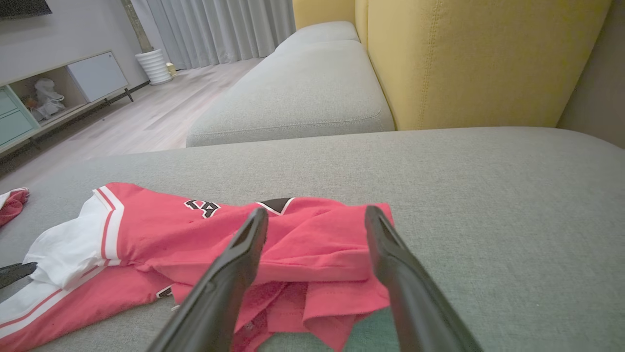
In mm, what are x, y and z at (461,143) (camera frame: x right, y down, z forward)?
(217, -77, 349)

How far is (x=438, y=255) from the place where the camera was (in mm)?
207

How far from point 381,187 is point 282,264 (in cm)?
16.8

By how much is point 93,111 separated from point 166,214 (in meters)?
3.16

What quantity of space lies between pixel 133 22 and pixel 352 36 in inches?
109.24

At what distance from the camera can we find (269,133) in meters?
0.59

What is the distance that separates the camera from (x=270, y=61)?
1127mm

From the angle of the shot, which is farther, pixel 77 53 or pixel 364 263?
pixel 77 53

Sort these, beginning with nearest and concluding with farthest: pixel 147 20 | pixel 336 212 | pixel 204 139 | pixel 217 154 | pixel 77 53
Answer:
pixel 336 212, pixel 217 154, pixel 204 139, pixel 77 53, pixel 147 20

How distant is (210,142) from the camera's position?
2.049 feet

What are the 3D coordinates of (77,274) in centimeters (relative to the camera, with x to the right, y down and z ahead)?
(-22.1, 7.4, 21.7)

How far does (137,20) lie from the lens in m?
2.68

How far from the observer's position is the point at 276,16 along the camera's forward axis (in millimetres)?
3137

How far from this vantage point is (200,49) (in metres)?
3.46

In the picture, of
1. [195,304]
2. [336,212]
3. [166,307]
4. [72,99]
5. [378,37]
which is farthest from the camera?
[72,99]

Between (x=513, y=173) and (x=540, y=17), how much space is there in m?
0.30

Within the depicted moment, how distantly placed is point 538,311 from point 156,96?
318.1cm

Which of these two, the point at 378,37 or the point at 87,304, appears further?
the point at 378,37

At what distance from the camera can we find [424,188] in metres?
0.27

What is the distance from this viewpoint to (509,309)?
16.9 cm

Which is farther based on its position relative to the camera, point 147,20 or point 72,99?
point 147,20

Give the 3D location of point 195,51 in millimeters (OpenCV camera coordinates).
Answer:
(-1727, -2132, 3486)

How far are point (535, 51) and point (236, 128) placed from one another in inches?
24.44
